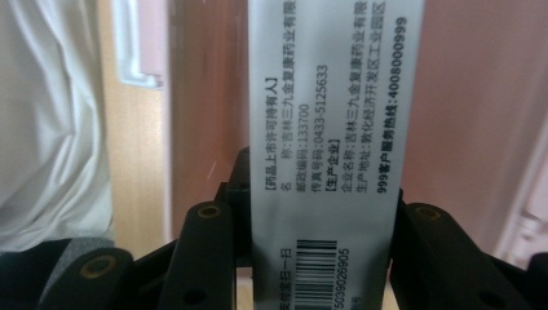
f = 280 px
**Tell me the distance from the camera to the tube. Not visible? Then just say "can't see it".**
can't see it

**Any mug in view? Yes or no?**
no

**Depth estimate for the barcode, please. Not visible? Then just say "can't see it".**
The range from the camera to the barcode is 7.2cm.

